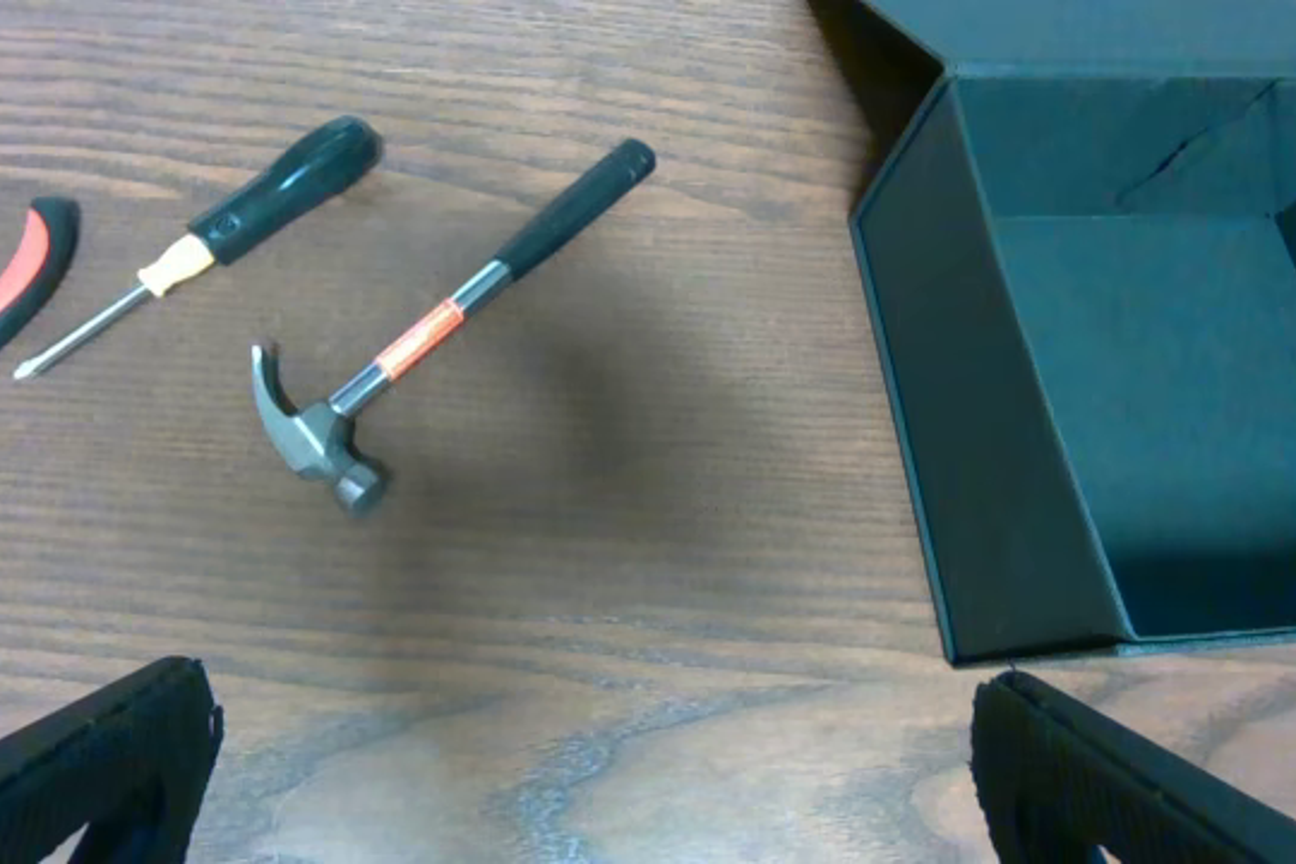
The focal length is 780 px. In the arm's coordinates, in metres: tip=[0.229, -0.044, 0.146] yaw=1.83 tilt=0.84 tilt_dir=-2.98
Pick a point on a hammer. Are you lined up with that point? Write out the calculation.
Hammer: at (308, 430)
Spot straight below the gripper: (540, 729)
Error right in the picture ≈ -0.079 m
Error up in the picture ≈ 0.090 m
Picture right, in the arm's axes = (cos(yaw), sin(yaw)) = (cos(1.83), sin(1.83)) = (-0.256, 0.967)
Picture up, in the arm's axes = (-sin(yaw), cos(yaw)) = (-0.967, -0.256)
Move = error right × picture right + error up × picture up = -0.079 × (-0.256, 0.967) + 0.090 × (-0.967, -0.256) = (-0.067, -0.099) m
Goal = tip + move = (0.229, -0.044) + (-0.067, -0.099) = (0.162, -0.143) m
Distance to move = √((-0.067)² + (-0.099)²) = 0.120 m
Lined up (within 0.02 m)? 0.120 ≥ 0.02, so no
